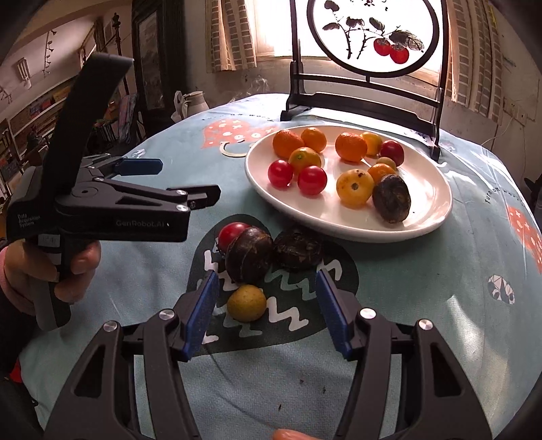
<question>Hey, how wide's the cherry tomato at (311, 179)? In millimetres, please.</question>
<answer>Approximately 30 mm.</answer>
<question>Depth estimate for the white plate at (322, 213), please. In millimetres, please.</question>
<answer>Close to 197 mm.</answer>
<question>Distance of the dark wrinkled fruit at (390, 194) from the lens? In millimetres, please.</question>
<answer>The dark wrinkled fruit at (390, 194) sits about 162 mm away.</answer>
<question>What's the distance between the small yellow fruit at (247, 303) and the cherry tomato at (311, 179)? In millimetres, please.</question>
<answer>Straight line: 133 mm.</answer>
